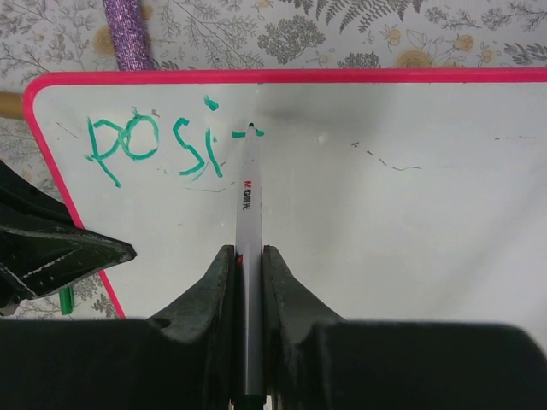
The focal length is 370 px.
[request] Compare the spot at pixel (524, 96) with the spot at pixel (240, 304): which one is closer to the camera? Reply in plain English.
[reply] the spot at pixel (240, 304)
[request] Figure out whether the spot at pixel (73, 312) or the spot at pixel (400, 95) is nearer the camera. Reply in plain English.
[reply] That would be the spot at pixel (400, 95).
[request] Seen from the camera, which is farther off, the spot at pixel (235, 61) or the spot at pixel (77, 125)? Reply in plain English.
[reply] The farther one is the spot at pixel (235, 61).
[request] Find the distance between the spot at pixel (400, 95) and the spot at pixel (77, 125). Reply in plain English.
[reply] About 17.2 cm apart.
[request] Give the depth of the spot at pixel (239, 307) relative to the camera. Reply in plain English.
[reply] The depth is 10.7 cm.
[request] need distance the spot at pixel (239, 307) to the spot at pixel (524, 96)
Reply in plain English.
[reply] 17.1 cm
